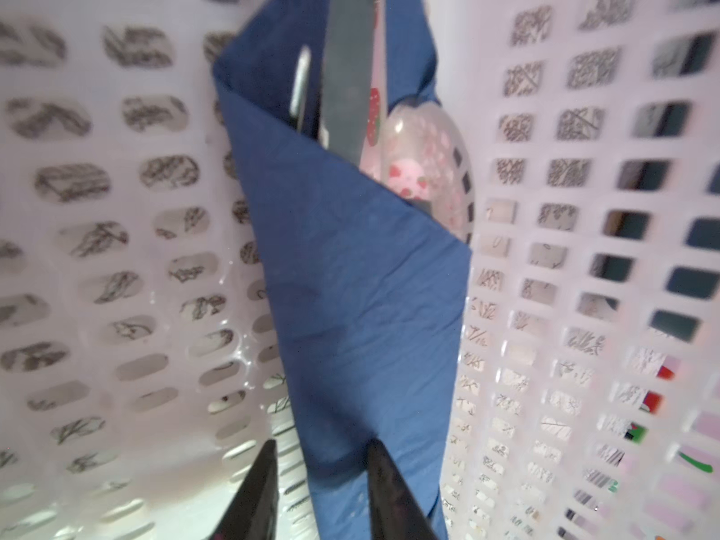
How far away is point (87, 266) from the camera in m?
0.057

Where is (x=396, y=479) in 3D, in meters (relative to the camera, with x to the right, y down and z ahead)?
(0.009, 0.048, 0.074)

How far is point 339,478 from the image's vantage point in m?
0.092

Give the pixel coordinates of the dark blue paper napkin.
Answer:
(354, 280)

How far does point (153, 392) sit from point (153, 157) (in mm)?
55

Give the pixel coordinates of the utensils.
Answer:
(345,94)

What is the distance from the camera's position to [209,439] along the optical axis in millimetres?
86

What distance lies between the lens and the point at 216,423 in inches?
3.38

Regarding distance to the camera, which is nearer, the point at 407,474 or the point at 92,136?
the point at 92,136

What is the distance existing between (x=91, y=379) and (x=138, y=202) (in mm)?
41

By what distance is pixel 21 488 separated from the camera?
0.196ft

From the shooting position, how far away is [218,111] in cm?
6.4

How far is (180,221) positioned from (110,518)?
0.268 ft

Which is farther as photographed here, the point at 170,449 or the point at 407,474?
the point at 407,474

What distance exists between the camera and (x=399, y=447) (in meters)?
0.102

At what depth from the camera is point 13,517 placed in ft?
0.198

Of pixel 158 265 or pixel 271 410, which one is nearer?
pixel 158 265

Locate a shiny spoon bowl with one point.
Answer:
[425,154]

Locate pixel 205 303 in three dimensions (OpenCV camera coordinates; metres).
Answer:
(-0.040, 0.008, 0.074)
